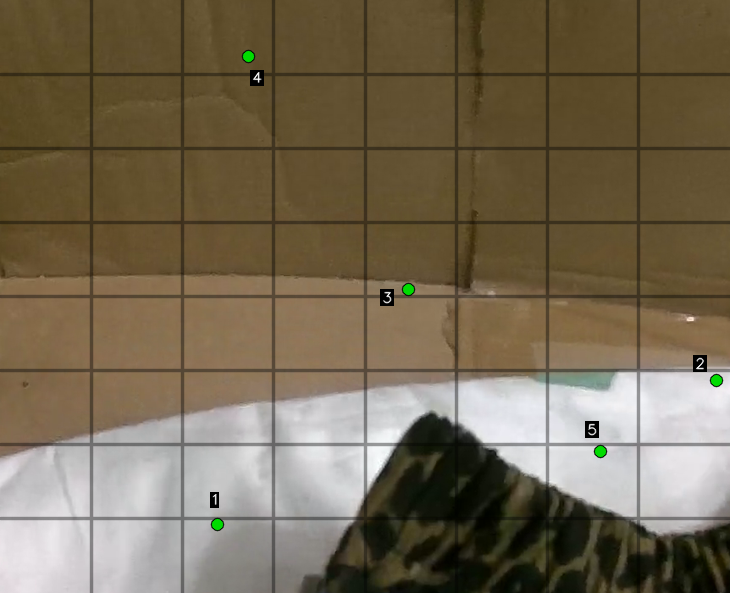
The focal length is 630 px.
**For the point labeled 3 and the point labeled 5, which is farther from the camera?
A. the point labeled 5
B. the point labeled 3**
B

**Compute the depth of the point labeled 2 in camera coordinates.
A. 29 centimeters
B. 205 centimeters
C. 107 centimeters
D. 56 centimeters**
A

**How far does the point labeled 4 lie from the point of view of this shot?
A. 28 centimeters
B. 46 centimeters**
A

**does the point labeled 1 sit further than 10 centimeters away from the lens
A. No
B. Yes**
B

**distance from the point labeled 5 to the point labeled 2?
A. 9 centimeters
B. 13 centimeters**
A

